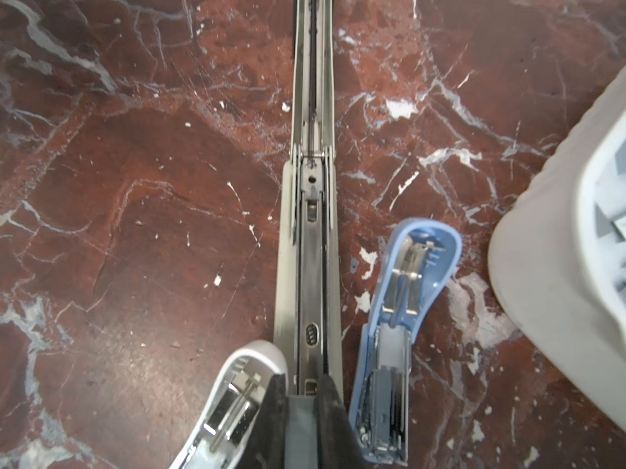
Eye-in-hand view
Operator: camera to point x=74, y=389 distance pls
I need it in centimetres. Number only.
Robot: 12.7
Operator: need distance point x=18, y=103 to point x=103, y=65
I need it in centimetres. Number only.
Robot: 5.8
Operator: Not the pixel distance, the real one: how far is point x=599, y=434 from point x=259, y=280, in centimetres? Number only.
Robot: 19.4
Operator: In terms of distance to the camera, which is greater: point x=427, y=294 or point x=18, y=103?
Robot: point x=18, y=103
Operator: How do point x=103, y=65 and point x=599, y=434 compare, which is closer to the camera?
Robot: point x=599, y=434
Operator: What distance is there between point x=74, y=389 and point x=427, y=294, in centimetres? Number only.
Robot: 18.1
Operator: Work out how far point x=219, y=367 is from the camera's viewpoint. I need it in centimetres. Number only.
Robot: 13.6
